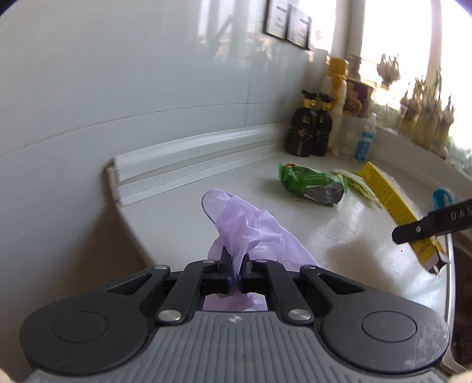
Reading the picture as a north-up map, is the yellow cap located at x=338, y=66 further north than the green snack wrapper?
Yes.

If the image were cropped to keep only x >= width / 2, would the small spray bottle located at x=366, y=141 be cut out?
No.

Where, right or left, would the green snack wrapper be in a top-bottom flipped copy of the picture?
Right.

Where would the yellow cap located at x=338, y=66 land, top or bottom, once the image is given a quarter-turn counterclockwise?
Top.

